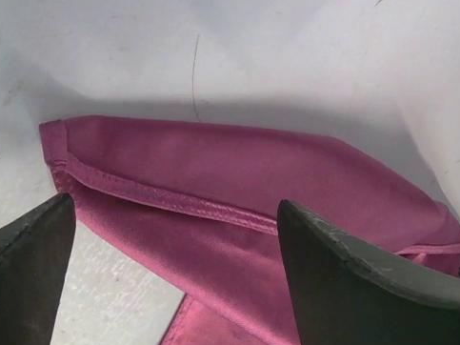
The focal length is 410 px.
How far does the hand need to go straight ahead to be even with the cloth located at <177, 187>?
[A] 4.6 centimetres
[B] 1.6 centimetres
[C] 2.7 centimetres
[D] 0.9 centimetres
[C]
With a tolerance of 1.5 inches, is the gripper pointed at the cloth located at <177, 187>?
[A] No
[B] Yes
[B]
